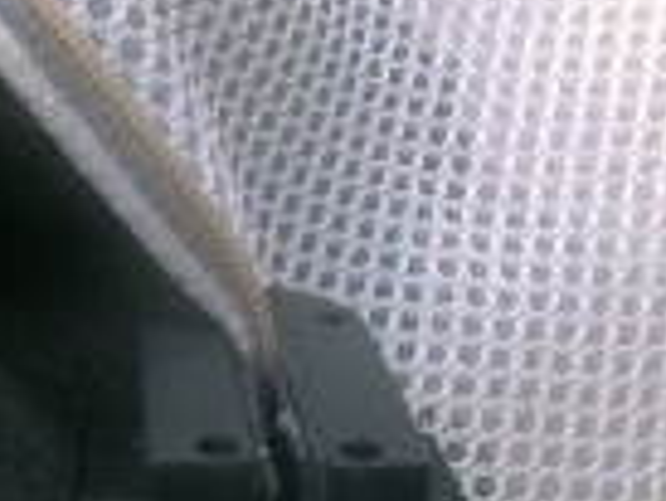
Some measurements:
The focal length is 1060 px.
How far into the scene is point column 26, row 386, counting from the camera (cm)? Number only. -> 9.8
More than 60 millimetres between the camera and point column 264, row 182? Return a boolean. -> True
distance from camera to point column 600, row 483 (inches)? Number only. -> 5.0
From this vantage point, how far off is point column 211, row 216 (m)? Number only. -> 0.098
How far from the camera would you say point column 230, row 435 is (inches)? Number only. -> 3.1
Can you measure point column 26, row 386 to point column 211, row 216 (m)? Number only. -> 0.024
